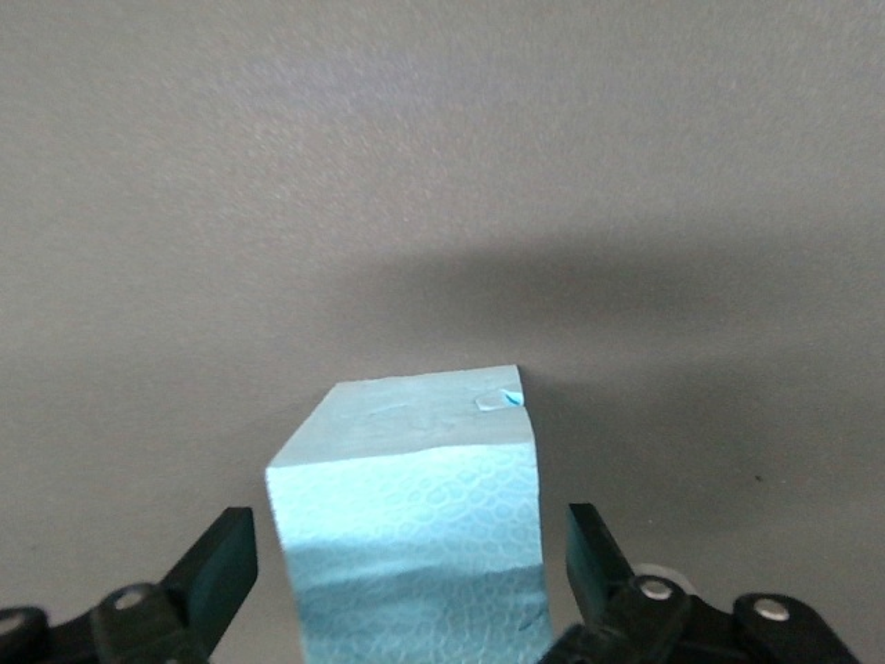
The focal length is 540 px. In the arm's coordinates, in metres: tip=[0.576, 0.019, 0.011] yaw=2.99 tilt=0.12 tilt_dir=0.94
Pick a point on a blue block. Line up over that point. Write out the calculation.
Blue block: pixel (410, 518)
Spot straight below the gripper: (413, 540)
Offset right in the picture ≈ 0.005 m
Offset up in the picture ≈ 0.032 m
Picture right, in the arm's axes = (cos(yaw), sin(yaw)) = (cos(2.99), sin(2.99)) = (-0.989, 0.151)
Picture up, in the arm's axes = (-sin(yaw), cos(yaw)) = (-0.151, -0.989)
Move = offset right · picture right + offset up · picture up = 0.005 · (-0.989, 0.151) + 0.032 · (-0.151, -0.989) = (-0.010, -0.031) m
Target = tip + move = (0.576, 0.019) + (-0.010, -0.031) = (0.566, -0.012) m
Distance to move = √((-0.010)² + (-0.031)²) = 0.033 m
Already lined up (within 0.02 m)? 0.033 ≥ 0.02, so no
